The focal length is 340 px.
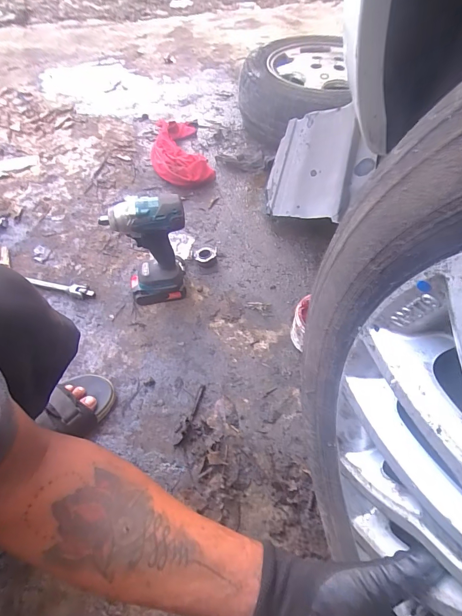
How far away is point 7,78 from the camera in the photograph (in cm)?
142.5

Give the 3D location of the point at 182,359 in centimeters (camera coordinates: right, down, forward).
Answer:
(-9.6, 10.2, 67.8)

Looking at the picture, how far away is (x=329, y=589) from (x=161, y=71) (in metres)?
1.715

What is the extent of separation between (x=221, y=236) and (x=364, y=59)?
61.2cm

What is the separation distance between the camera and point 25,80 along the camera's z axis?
1404mm

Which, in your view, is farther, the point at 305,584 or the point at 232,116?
the point at 232,116

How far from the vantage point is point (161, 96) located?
1.328m

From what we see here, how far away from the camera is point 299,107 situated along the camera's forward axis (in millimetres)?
928

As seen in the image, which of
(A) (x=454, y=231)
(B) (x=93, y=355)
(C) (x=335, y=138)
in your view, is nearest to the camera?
(A) (x=454, y=231)

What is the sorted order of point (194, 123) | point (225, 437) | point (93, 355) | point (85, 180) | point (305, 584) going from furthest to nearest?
point (194, 123) → point (85, 180) → point (93, 355) → point (225, 437) → point (305, 584)

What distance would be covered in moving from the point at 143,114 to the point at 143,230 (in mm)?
830

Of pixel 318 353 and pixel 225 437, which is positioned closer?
pixel 318 353

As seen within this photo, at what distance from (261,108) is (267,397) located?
2.837ft

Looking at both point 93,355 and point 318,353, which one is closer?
point 318,353

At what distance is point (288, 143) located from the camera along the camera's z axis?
2.831ft

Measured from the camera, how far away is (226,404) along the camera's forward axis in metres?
0.618

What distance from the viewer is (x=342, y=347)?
0.921 feet

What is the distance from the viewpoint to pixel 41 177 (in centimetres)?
102.4

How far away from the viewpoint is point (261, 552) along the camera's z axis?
0.272 m

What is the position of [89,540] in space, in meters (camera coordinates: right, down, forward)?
(-0.101, 0.167, 0.246)

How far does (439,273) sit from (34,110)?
4.924 ft

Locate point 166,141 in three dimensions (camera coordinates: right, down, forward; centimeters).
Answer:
(-20.3, -52.3, 107.9)

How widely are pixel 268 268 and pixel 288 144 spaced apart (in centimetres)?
33.1
